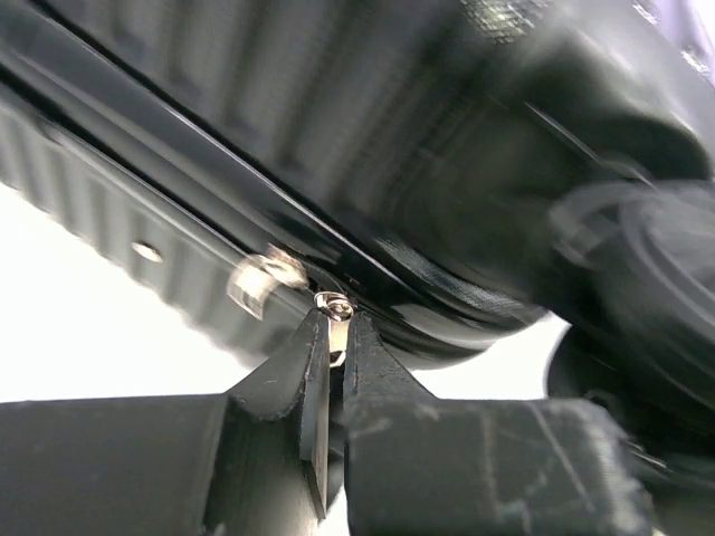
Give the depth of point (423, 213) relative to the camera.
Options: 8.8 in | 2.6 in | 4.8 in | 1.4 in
4.8 in
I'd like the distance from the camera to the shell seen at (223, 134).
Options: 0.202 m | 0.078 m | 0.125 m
0.125 m
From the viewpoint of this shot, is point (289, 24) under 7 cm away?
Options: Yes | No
No
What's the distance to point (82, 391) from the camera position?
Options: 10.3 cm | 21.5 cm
21.5 cm
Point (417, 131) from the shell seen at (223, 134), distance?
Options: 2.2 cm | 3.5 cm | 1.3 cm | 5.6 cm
5.6 cm
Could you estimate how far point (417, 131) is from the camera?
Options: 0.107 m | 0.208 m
0.107 m
